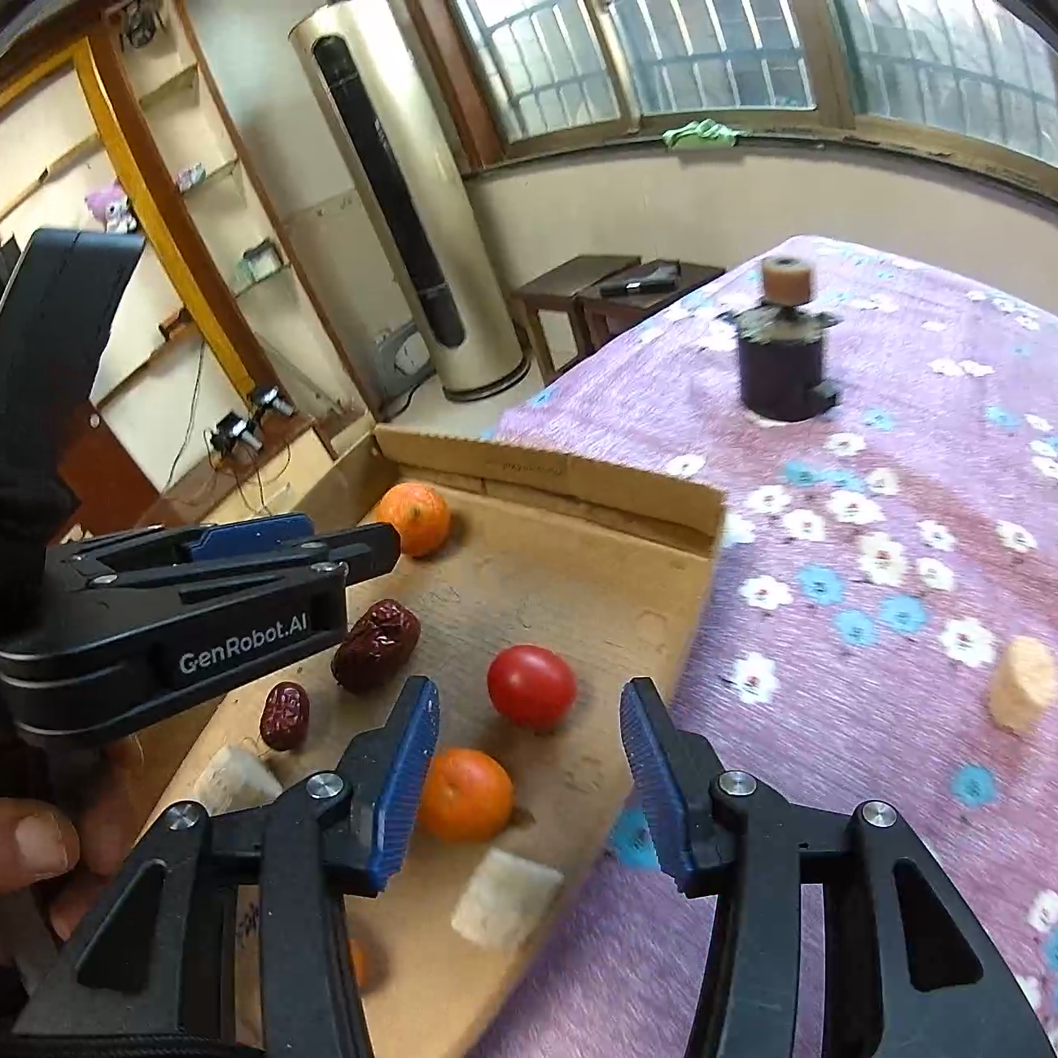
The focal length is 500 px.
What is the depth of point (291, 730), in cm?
18.7
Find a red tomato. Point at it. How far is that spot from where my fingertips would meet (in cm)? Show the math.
Where the fingertips would meet: at (530, 698), depth ≈ 12.9 cm
Red tomato: at (531, 686), depth ≈ 17.1 cm
Ahead = object depth - fingertip depth = 17.1 - 12.9 = 4.2 cm
Right of the fingertips ≈ 0.1 cm
Down from the fingertips ≈ 0.7 cm
Straight-line distance = √(ahead² + right² + down²) = √(4.2² + 0.1² + 0.7²) = 4.3 cm
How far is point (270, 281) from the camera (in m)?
1.46
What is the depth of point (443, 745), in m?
0.19
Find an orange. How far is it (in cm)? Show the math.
Pixel: (416, 519)
Edges: (389, 488), (442, 547)
Size in the image = √((442 - 389)² + (547 - 488)²) = 79 px
Physical size ≈ 4.1 cm
Depth = focal length · physical size / size in the image = 500 · 4.1 / 79 = 25.9 cm
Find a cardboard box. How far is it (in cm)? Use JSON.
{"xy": [579, 476], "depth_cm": 22.7}
